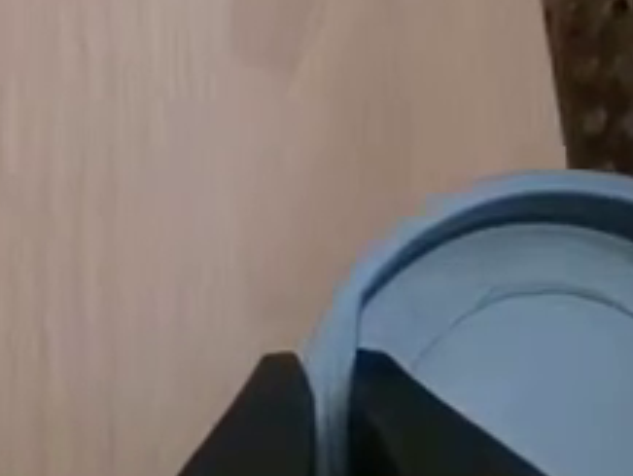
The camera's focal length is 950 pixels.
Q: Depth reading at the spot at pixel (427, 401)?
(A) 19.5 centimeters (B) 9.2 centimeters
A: (B) 9.2 centimeters
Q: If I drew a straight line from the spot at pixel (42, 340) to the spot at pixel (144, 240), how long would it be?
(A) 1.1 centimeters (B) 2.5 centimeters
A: (B) 2.5 centimeters
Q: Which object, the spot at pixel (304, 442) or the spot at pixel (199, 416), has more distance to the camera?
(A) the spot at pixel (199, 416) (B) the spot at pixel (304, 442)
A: (A) the spot at pixel (199, 416)
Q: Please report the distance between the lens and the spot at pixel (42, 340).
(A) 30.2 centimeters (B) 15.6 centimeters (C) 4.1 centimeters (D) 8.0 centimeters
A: (B) 15.6 centimeters
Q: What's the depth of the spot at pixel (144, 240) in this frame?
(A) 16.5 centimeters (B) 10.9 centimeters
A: (A) 16.5 centimeters
